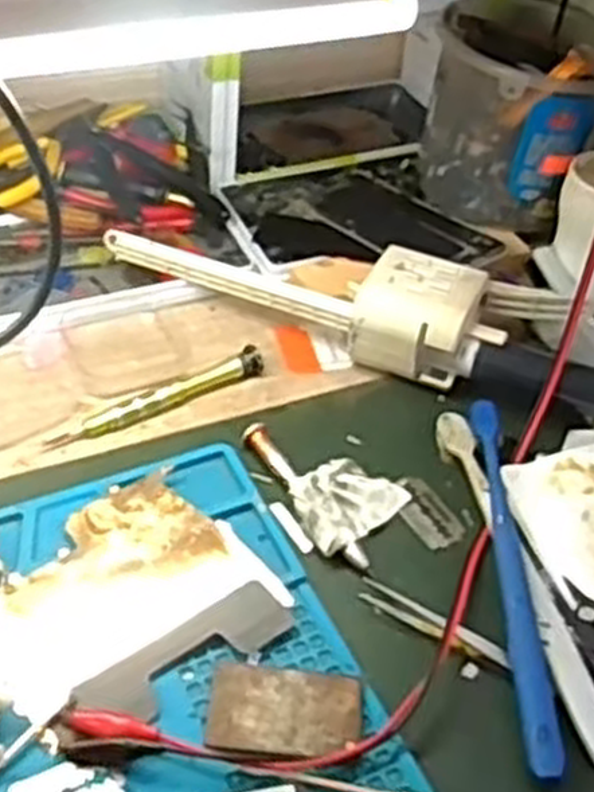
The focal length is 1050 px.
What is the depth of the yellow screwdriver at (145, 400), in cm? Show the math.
Edge pixels: (47, 449), (262, 357)
Real size parallel to the image plane ~ 12.3 cm
Size in the image = sqrt((262 - 47)**2 + (449 - 357)**2) = 234 px
Depth = focal length * real size / size in the image = 1050 * 12.3 / 234 = 55.2 cm
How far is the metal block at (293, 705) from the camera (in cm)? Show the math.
Edge pixels: (208, 704), (363, 724)
Real size parallel to the image plane ~ 6.3 cm
Size in the image = sqrt((363 - 208)**2 + (724 - 704)**2) = 156 px
Depth = focal length * real size / size in the image = 1050 * 6.3 / 156 = 42.4 cm
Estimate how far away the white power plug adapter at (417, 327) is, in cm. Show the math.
Edge pixels: (353, 300), (481, 336)
Real size parallel to the image plane ~ 7.5 cm
Size in the image = sqrt((481 - 353)**2 + (336 - 300)**2) = 133 px
Depth = focal length * real size / size in the image = 1050 * 7.5 / 133 = 59.2 cm
